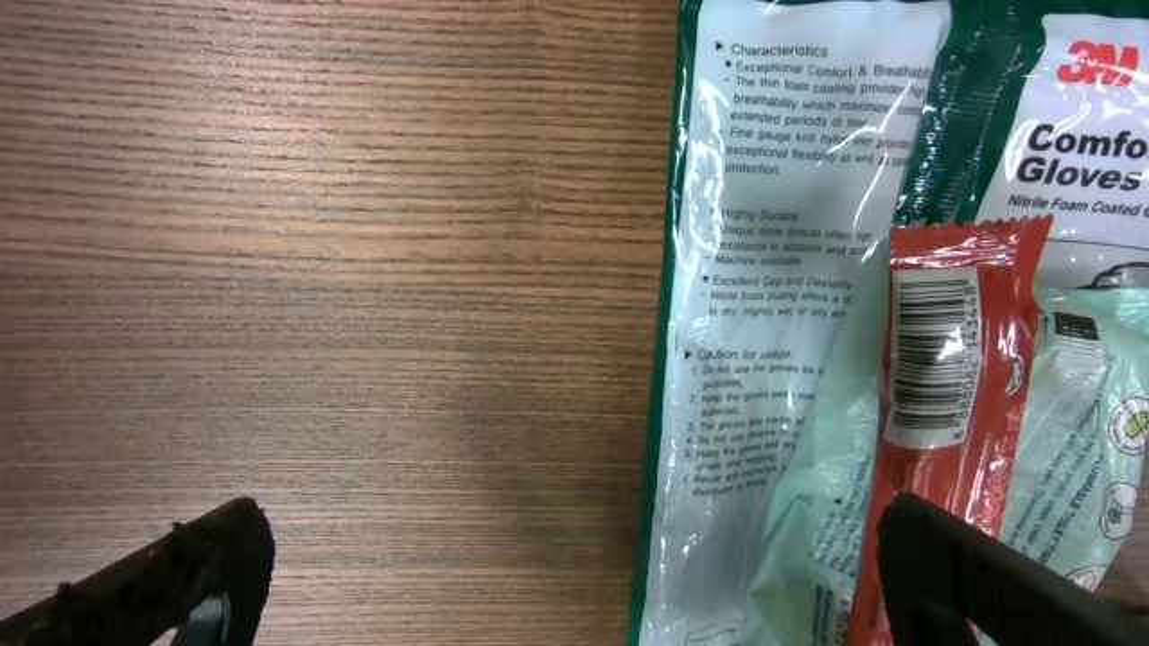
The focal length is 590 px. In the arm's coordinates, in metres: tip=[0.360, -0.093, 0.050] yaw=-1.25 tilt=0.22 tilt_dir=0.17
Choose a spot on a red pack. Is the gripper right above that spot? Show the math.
Red pack: at (963, 305)
Going straight down, the gripper lands at: (566, 398)
Error right in the image ~ 0.066 m
Error up in the image ~ 0.036 m
Image right, in the arm's axes = (cos(yaw), sin(yaw)) = (cos(-1.25), sin(-1.25)) = (0.315, -0.949)
Image up, in the arm's axes = (-sin(yaw), cos(yaw)) = (0.949, 0.315)
Move = error right * image right + error up * image up = 0.066 * (0.315, -0.949) + 0.036 * (0.949, 0.315) = (0.055, -0.051) m
Goal = tip + move = (0.360, -0.093) + (0.055, -0.051) = (0.415, -0.144) m
Length of the move = sqrt(0.055**2 + (-0.051)**2) = 0.075 m
Lined up (within 0.02 m)? 0.075 >= 0.02, so no
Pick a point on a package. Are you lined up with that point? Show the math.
Package: at (803, 72)
Going straight down, the gripper lands at: (566, 398)
Error right in the image ~ 0.050 m
Error up in the image ~ 0.079 m
Image right, in the arm's axes = (cos(yaw), sin(yaw)) = (cos(-1.25), sin(-1.25)) = (0.315, -0.949)
Image up, in the arm's axes = (-sin(yaw), cos(yaw)) = (0.949, 0.315)
Move = error right * image right + error up * image up = 0.050 * (0.315, -0.949) + 0.079 * (0.949, 0.315) = (0.091, -0.023) m
Goal = tip + move = (0.360, -0.093) + (0.091, -0.023) = (0.451, -0.116) m
Length of the move = sqrt(0.091**2 + (-0.023)**2) = 0.094 m
Lined up (within 0.02 m)? 0.094 >= 0.02, so no
